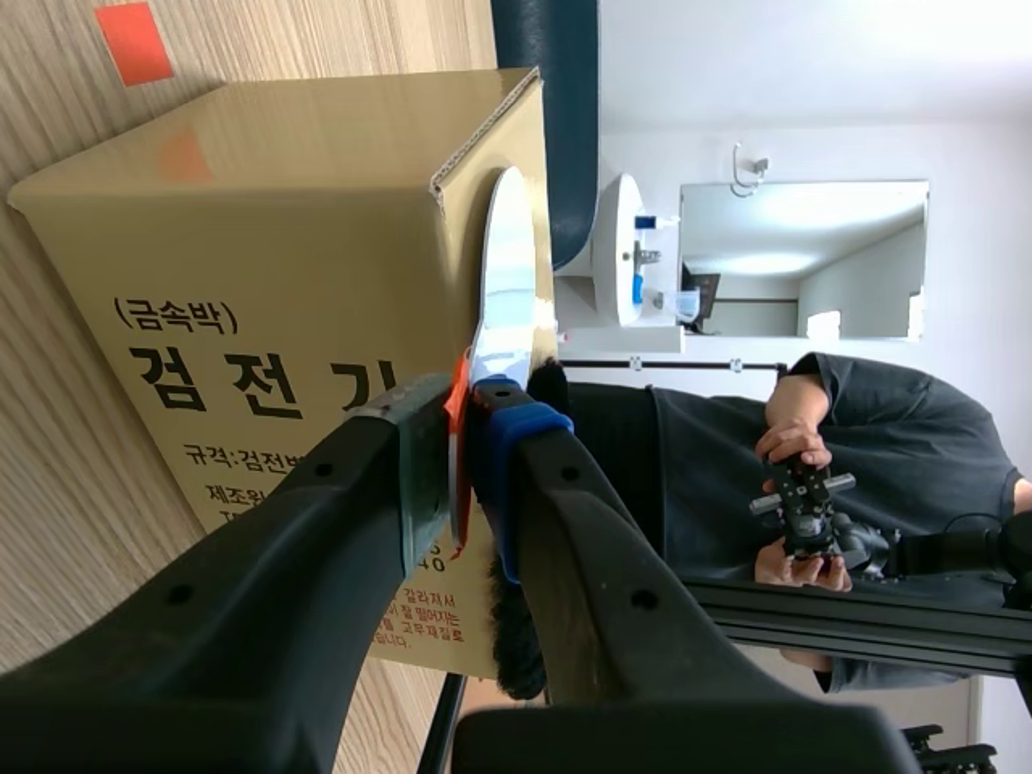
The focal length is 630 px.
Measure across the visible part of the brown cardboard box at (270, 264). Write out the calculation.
Physical size ~ 13.3 cm
Edges: (110, 360), (541, 103)
Size in the image = sqrt((541 - 110)**2 + (360 - 103)**2) = 502 px
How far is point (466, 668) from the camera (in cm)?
21.1
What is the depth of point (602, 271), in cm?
248.6
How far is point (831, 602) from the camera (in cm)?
83.1
